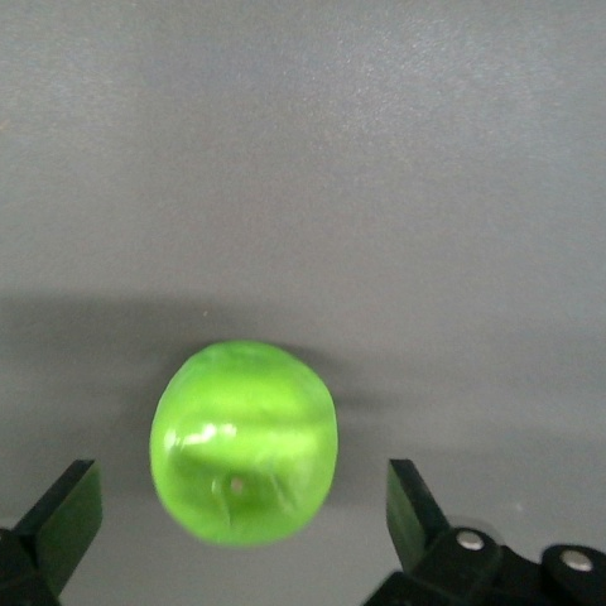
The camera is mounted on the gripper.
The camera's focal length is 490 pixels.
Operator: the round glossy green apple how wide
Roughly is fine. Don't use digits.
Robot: Sixty-seven millimetres.
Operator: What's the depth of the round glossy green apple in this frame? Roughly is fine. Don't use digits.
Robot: One hundred sixty-three millimetres.
